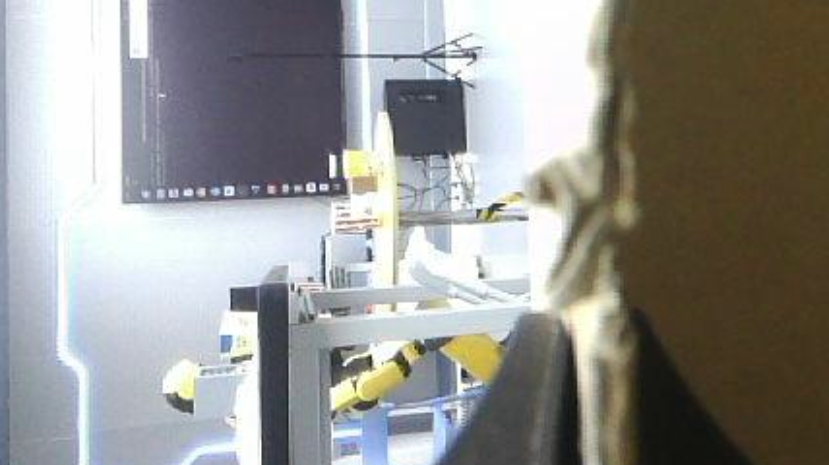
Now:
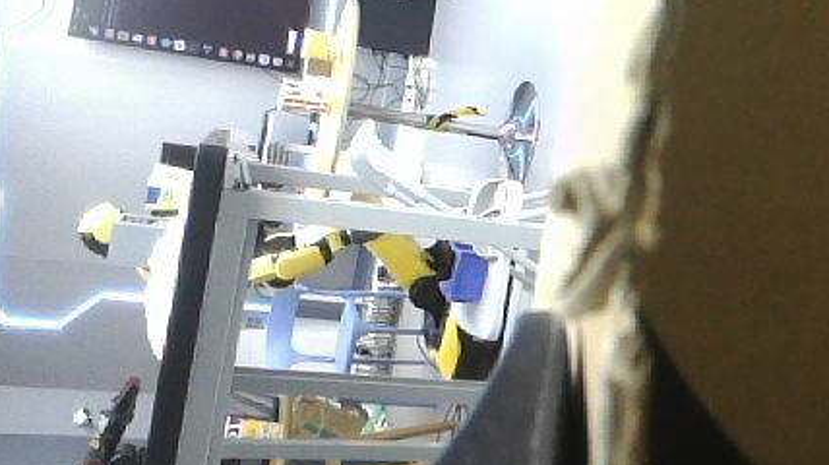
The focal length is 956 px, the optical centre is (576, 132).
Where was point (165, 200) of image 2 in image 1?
[239, 346]
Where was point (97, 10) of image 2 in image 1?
[146, 174]
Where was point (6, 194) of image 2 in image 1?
[90, 371]
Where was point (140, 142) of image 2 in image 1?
[208, 293]
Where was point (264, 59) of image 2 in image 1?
[311, 187]
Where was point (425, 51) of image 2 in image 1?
[462, 146]
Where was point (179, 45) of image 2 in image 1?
[228, 191]
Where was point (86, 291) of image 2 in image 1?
[180, 451]
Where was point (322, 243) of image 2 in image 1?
[398, 357]
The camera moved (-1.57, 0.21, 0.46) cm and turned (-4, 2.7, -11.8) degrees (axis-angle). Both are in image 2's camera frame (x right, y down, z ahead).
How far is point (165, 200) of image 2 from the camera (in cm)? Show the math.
Same point in image 1: (239, 346)
Lens distortion: small
Without the rotation = (239, 346) rotated by (4, -2.7, 11.8) degrees = (161, 202)
Shift in x = 161 - 165 = -4 px, too small to triangulate
Depth by eye ≈ 292.0 cm
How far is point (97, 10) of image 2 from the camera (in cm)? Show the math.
Same point in image 1: (146, 174)
Lens distortion: small
Without the rotation = (146, 174) rotated by (4, -2.7, 11.8) degrees = (97, 12)
Shift in y = 12 - 10 = 2 px, too small to triangulate
Depth by eye ≈ 533.0 cm
